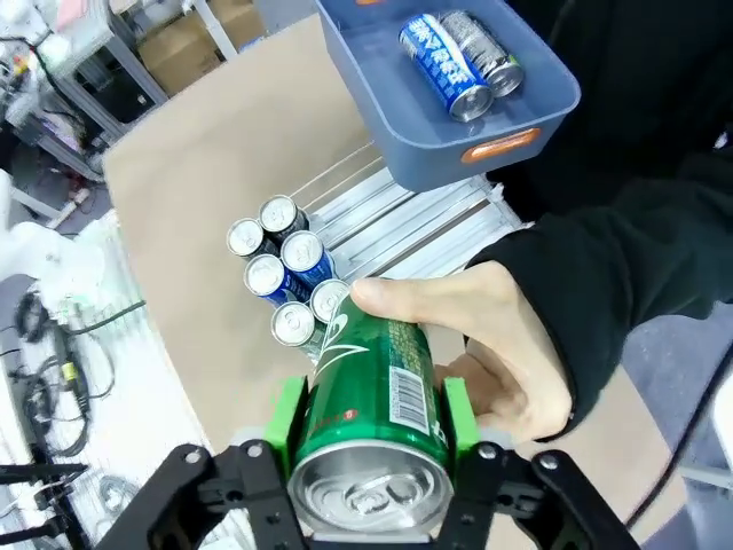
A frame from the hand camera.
For the green Chilsung can at 369,397 and point 84,139, which is farther from the camera? Use a full sentence.
Checking the green Chilsung can at 369,397 against point 84,139, the farther from the camera turns out to be point 84,139.

I'd like the distance from the camera to the blue plastic bin at 459,143. I need it in inches. Use a full sentence.
Seen from the camera, the blue plastic bin at 459,143 lies at a depth of 12.5 inches.

What is the depth value of point 592,285 (inches)? Use a full sentence.
The depth of point 592,285 is 8.0 inches.

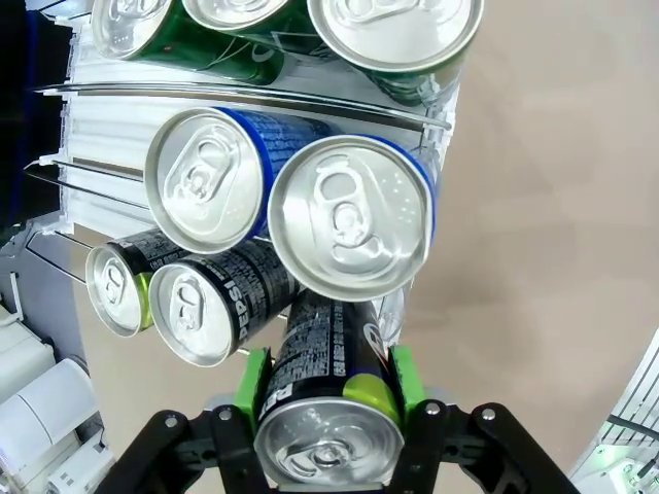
For the black can at 330,355 and point 565,297, which is farther from the camera? Use a full sentence.
Checking the black can at 330,355 against point 565,297, the farther from the camera turns out to be point 565,297.

I'd like the distance from the camera to point 627,162. I need it in inches. Use a full sentence.
Seen from the camera, point 627,162 lies at a depth of 7.6 inches.

What is the depth value of point 609,54 (inches)? Use a full sentence.
The depth of point 609,54 is 6.9 inches.

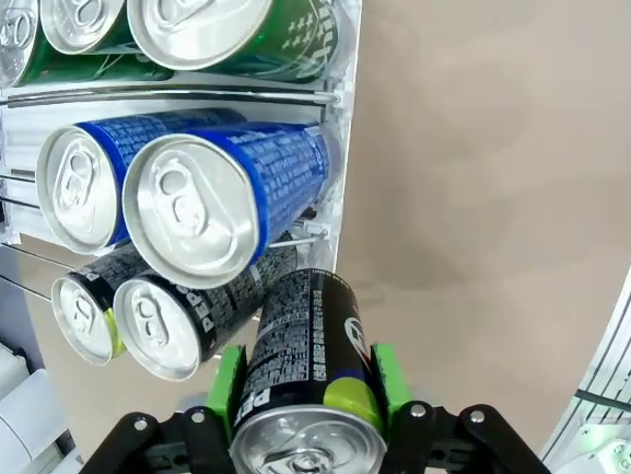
For the black Pepsi can at 299,338 and point 504,467, which is farther from the camera? Use a full sentence.
Checking the black Pepsi can at 299,338 against point 504,467, the farther from the camera turns out to be the black Pepsi can at 299,338.

I'd like the distance from the camera to point 50,193. I need it in inches. Use a full sentence.
Seen from the camera, point 50,193 lies at a depth of 5.6 inches.

What is the depth value of point 544,259 (inches)? Use a full sentence.
The depth of point 544,259 is 9.3 inches.

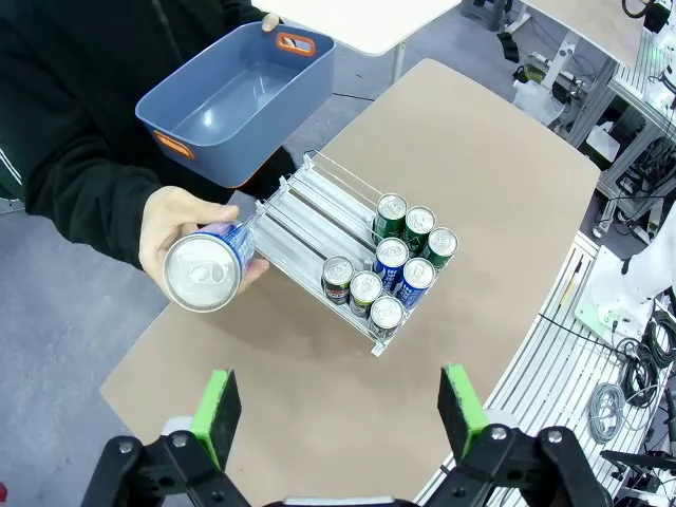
For point 646,137 and the held can at 202,270, which is farther from the camera? Use a full sentence.
Checking point 646,137 against the held can at 202,270, the farther from the camera turns out to be point 646,137.

I'd like the distance from the camera to the dispenser at 302,226. I need it in inches. Use a full sentence.
Seen from the camera, the dispenser at 302,226 lies at a depth of 30.3 inches.

What is the depth value of point 98,410 (inches)? Use a full sentence.
The depth of point 98,410 is 54.8 inches.

